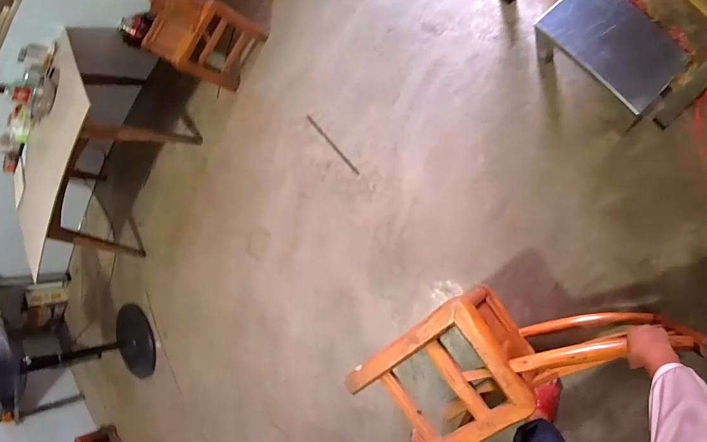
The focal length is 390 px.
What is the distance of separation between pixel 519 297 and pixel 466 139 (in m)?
0.48

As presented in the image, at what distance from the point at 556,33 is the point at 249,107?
112.9 cm

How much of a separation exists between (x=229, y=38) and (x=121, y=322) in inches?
60.52

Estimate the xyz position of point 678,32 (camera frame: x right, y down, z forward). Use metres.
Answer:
(0.925, -0.602, 0.765)

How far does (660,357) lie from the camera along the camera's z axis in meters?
0.43

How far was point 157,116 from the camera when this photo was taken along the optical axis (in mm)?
1792

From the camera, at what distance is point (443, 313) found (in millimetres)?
718

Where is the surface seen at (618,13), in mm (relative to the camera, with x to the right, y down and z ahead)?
(657, -569, 746)

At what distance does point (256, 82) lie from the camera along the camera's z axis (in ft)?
4.84

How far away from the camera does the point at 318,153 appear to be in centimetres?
131.0

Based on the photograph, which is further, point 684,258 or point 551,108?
point 551,108

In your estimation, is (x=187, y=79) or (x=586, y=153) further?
(x=187, y=79)

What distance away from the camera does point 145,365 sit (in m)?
1.71

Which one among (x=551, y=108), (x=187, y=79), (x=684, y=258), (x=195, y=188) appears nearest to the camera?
(x=684, y=258)

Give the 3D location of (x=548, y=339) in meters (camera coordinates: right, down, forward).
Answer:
(0.520, 0.313, 0.929)

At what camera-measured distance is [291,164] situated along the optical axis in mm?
1343

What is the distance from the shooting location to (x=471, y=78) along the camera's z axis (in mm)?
1105

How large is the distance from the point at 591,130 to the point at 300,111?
957 mm

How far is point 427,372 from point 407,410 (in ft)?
1.36

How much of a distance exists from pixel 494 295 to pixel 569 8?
808mm

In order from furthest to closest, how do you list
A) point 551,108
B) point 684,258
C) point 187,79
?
point 187,79, point 551,108, point 684,258

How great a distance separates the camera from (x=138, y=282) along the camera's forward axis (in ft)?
5.75

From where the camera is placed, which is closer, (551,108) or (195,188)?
(551,108)
